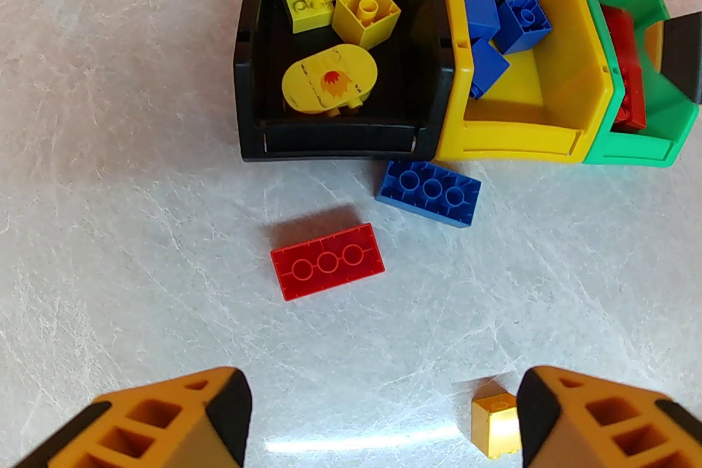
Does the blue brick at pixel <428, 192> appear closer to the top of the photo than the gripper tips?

yep

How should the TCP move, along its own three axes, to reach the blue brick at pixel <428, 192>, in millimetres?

49 millimetres right, 46 millimetres down and 172 millimetres forward

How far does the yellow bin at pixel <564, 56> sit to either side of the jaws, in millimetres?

163 millimetres right

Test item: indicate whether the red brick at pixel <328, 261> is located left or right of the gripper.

left

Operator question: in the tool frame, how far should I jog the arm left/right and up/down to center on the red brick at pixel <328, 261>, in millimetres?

16 millimetres left and 73 millimetres down

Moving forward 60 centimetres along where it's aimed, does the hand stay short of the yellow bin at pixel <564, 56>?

nope

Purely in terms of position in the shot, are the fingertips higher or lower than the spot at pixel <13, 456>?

higher

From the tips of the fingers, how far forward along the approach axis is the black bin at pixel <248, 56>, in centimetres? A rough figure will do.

15 centimetres

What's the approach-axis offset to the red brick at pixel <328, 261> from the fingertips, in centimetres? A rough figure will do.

14 centimetres

